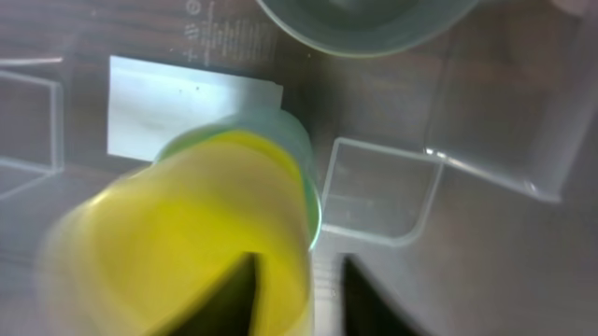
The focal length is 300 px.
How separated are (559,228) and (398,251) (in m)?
0.115

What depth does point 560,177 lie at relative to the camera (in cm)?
20.8

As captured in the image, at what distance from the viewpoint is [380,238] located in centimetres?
22.9

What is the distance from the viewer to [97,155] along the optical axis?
0.229 metres

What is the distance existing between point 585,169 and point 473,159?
0.075 meters

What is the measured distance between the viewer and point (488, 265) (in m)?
0.228

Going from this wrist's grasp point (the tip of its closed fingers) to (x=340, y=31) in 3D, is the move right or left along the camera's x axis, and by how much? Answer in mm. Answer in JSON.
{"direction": "right", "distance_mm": 26}

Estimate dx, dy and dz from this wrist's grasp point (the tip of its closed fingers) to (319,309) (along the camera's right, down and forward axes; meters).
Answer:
(0.019, 0.083, 0.154)

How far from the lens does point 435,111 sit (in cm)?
20.3

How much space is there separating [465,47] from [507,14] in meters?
0.030

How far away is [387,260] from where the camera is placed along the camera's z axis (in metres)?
0.233

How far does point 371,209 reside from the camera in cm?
22.4

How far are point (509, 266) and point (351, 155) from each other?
14.8cm

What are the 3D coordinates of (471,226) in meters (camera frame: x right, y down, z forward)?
(0.129, 0.044, 0.221)

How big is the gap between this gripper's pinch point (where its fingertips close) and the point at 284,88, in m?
0.142

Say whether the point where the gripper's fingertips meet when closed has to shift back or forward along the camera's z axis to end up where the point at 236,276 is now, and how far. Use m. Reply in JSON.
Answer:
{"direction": "back", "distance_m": 0.019}

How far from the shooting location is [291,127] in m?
0.207

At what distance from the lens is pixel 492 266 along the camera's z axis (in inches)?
8.97

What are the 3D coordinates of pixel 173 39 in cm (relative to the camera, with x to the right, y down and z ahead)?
(-8.3, -8.6, 20.3)

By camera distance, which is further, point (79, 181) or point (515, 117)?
point (79, 181)

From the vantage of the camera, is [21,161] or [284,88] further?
[21,161]

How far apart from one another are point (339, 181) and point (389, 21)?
0.108m

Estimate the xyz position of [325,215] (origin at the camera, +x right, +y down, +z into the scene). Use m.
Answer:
(0.022, 0.036, 0.227)

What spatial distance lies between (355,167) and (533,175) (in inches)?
4.84

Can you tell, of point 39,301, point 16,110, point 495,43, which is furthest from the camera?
point 39,301

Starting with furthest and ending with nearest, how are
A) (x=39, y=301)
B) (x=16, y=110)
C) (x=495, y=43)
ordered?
1. (x=39, y=301)
2. (x=16, y=110)
3. (x=495, y=43)
